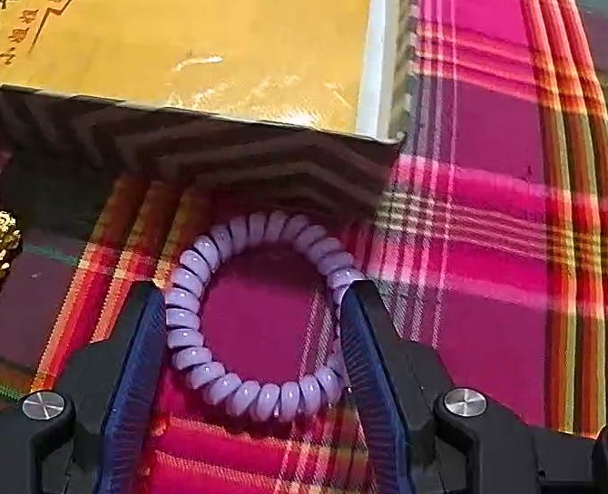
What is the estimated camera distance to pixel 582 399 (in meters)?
0.14

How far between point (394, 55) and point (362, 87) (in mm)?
16

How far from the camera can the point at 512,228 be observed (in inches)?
6.27

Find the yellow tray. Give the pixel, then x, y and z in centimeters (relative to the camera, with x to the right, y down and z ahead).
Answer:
(34, 105), at (-6.8, -3.4, 12.6)

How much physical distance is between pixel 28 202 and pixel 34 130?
0.02 m

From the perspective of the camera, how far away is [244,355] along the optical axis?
13.4cm

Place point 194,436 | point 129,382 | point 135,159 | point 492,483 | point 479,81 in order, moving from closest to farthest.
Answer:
point 492,483 < point 129,382 < point 194,436 < point 135,159 < point 479,81

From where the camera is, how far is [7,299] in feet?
0.43

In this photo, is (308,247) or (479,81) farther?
(479,81)

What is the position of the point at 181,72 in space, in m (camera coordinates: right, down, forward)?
(-0.039, -0.056, 0.171)

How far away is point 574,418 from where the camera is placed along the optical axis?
134mm

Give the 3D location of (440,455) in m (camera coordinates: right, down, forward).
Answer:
(0.021, 0.032, 0.080)

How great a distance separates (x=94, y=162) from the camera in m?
0.15

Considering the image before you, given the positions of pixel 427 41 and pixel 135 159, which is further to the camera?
pixel 427 41

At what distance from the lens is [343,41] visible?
18.6cm

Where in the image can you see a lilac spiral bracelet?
(259, 318)

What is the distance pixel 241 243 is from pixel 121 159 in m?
0.04

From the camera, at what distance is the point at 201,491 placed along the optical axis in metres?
0.12

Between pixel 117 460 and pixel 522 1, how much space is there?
0.755ft
